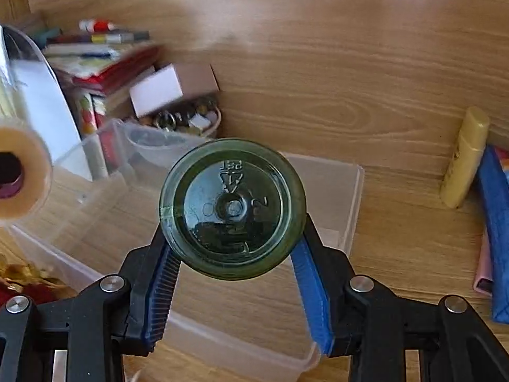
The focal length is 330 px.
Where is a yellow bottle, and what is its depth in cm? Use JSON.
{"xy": [464, 164], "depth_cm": 24.9}
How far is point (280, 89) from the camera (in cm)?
34.6
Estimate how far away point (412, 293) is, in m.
0.213
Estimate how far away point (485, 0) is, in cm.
20.9
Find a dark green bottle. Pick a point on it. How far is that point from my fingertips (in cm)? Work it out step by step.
Where the fingertips would meet: at (236, 234), depth ≈ 12.9 cm
Dark green bottle: at (231, 200), depth ≈ 9.5 cm
Forward = object depth - fingertip depth = 9.5 - 12.9 = -3.4 cm
Right of the fingertips ≈ -0.2 cm
Down from the fingertips ≈ -2.0 cm
Distance = sqrt(forward^2 + right^2 + down^2) = sqrt((-3.4)^2 + (-0.2)^2 + (-2.0)^2) = 3.9 cm
